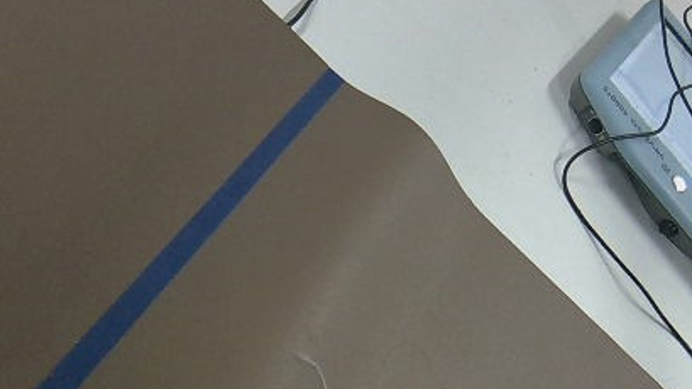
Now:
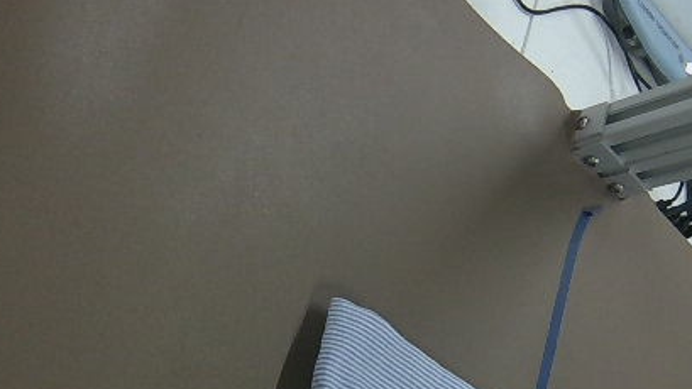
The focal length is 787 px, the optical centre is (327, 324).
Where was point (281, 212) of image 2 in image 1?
out of view
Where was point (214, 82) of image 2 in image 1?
out of view
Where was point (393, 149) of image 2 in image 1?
out of view
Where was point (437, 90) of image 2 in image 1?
out of view
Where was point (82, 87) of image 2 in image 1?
out of view
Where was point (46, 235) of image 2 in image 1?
out of view
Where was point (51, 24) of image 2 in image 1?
out of view
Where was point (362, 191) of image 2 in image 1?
out of view
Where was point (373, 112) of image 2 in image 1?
out of view
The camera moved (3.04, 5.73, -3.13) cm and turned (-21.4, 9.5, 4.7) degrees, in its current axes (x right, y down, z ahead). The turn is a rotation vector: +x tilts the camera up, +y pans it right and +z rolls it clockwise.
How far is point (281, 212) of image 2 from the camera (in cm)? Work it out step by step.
Same point in image 1: out of view, so can't triangulate
Depth by eye ≈ 36.8 cm
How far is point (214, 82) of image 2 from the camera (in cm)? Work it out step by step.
Same point in image 1: out of view, so can't triangulate
Depth by eye ≈ 35.1 cm
